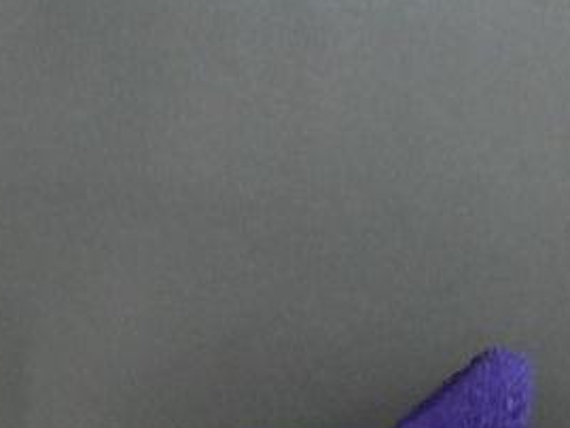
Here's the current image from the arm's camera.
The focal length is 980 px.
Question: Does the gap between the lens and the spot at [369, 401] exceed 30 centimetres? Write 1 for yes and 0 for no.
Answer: 0

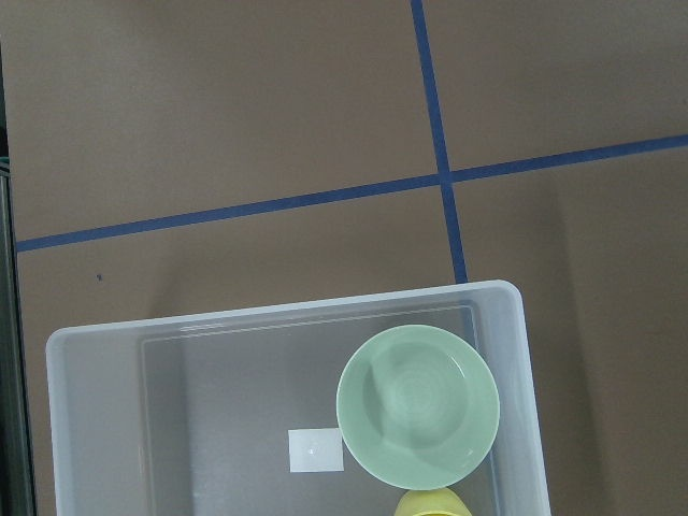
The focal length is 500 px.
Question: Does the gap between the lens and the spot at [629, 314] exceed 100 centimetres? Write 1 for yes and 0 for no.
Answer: 0

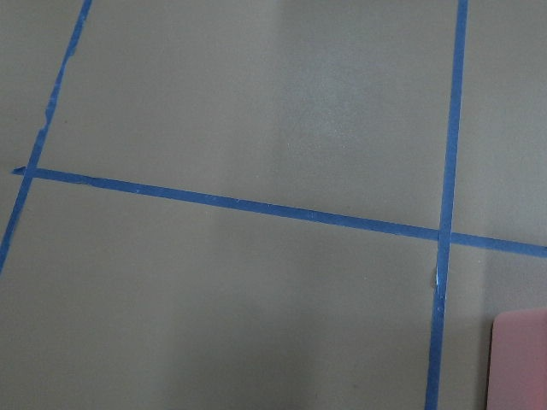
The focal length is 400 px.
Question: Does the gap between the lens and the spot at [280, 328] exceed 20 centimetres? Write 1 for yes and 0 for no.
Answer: 1

